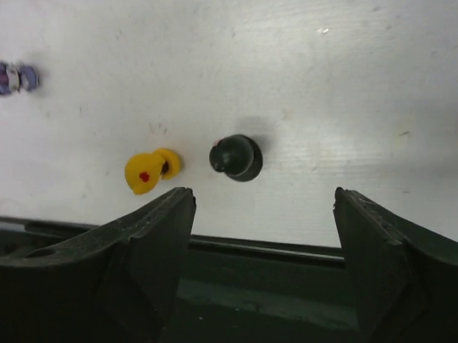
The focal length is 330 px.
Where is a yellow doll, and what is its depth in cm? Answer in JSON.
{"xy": [145, 168], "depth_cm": 30.3}
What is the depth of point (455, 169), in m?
0.262
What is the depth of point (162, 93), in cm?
33.8
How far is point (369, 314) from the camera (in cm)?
10.9
